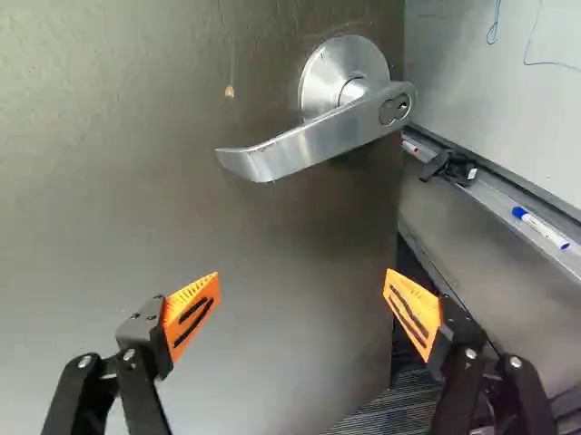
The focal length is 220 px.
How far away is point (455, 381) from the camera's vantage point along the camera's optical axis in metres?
0.090

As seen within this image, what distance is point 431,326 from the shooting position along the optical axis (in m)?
0.119

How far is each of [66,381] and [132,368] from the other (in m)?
0.026

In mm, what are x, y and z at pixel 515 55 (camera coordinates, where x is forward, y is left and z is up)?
(396, -418, 330)

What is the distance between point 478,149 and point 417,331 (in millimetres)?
617

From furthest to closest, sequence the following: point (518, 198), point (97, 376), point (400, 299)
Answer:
point (518, 198)
point (400, 299)
point (97, 376)

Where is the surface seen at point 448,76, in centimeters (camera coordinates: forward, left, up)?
(57.5, -40.8, 40.7)

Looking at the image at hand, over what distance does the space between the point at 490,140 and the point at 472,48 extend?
21.4 centimetres

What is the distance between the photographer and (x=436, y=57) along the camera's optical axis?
0.598m

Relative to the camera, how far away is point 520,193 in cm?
45.7

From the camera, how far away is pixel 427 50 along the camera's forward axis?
624 millimetres

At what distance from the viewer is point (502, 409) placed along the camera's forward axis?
0.093m

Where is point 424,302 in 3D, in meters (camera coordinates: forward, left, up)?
(0.134, -0.079, -0.047)

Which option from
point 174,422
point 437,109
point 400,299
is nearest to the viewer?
point 400,299

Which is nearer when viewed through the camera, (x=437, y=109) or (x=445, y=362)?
(x=445, y=362)

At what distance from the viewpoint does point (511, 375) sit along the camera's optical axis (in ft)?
0.302

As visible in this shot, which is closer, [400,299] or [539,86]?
[400,299]

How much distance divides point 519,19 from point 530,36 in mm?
42

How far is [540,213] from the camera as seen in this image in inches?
16.34

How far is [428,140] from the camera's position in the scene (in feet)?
2.338

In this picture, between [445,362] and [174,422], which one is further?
[174,422]

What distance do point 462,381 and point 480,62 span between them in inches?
26.54
